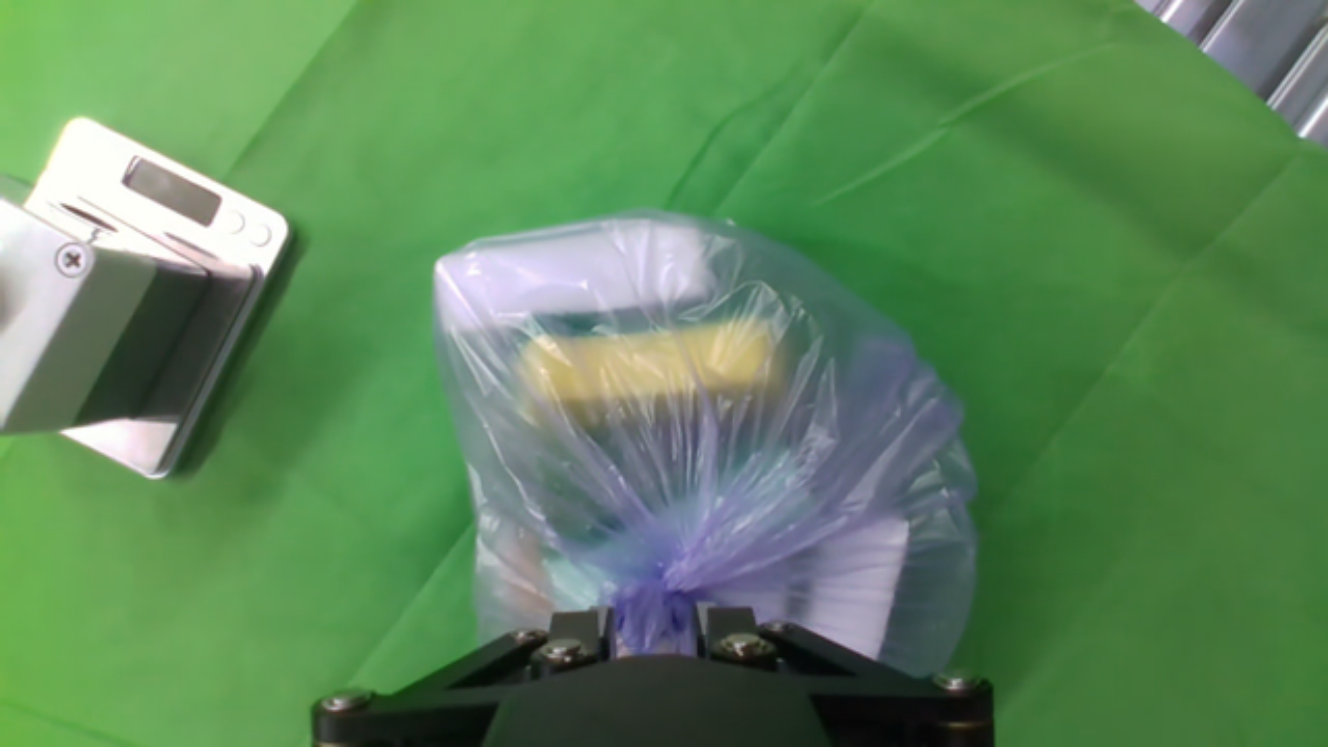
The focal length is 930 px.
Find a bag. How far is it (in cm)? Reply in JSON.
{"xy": [708, 416], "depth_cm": 31.6}
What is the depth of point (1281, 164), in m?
0.411
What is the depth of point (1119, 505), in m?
0.417
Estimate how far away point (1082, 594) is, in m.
0.418
